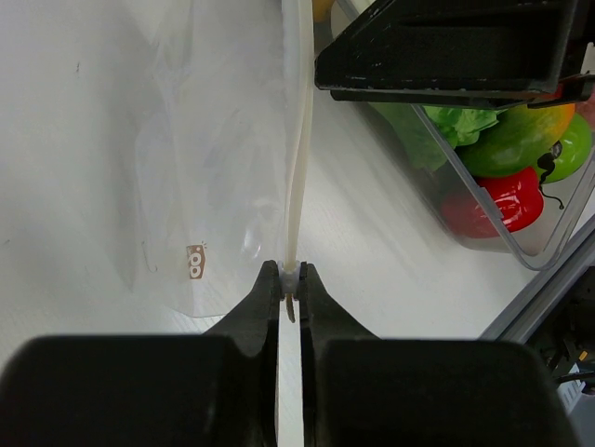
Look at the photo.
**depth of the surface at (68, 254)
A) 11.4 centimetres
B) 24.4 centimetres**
B)

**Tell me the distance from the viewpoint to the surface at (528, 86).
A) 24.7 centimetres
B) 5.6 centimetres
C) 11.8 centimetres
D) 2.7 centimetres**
C)

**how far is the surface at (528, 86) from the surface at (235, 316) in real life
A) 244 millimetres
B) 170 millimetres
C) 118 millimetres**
C)

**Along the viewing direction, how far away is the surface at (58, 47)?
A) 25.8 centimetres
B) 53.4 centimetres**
A)

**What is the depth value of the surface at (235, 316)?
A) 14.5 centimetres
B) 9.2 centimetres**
B)

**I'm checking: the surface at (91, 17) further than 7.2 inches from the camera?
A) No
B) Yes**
B)

